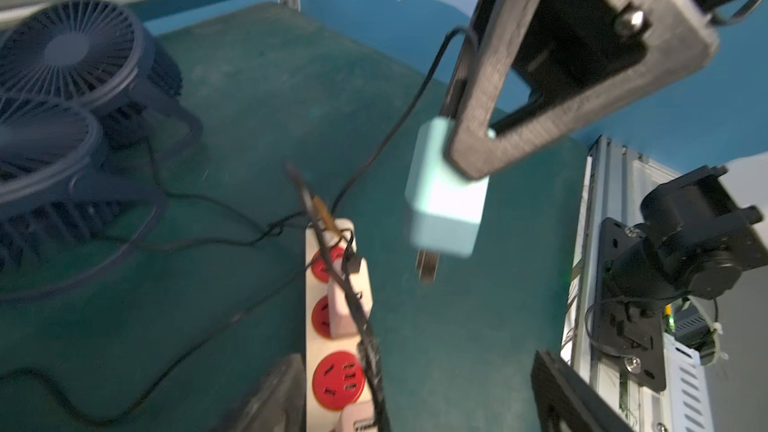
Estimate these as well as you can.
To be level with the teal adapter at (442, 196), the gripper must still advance 0.7 inches.
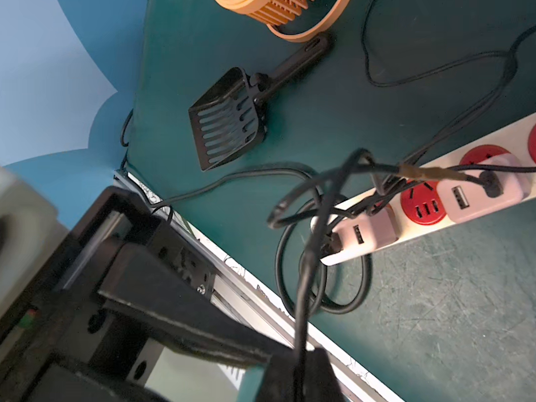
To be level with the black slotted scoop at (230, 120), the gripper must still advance 14.3 inches.
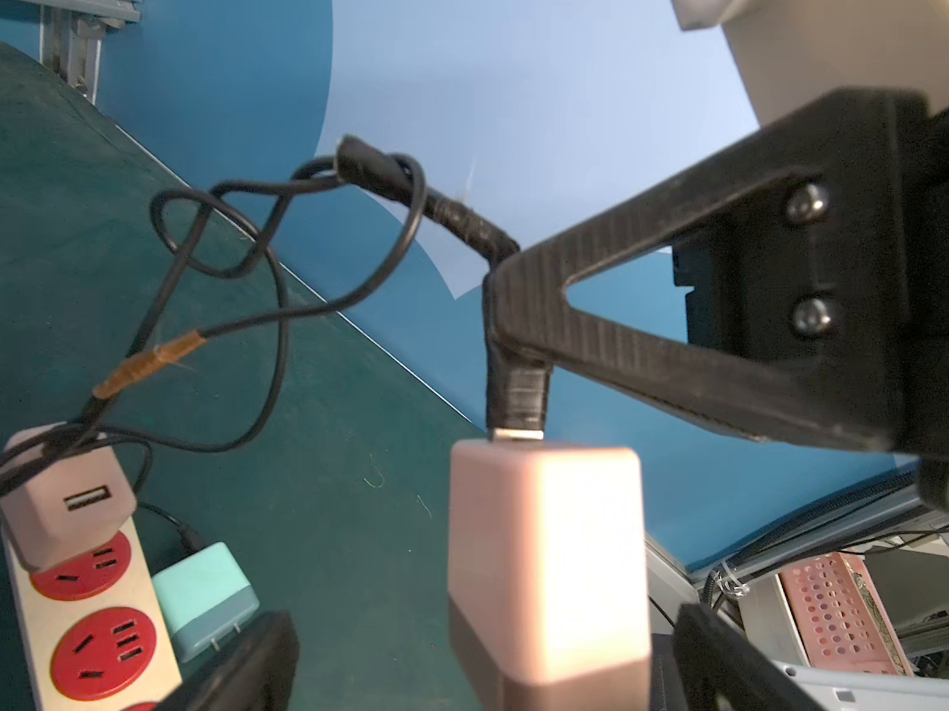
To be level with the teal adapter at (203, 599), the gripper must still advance 3.4 inches.
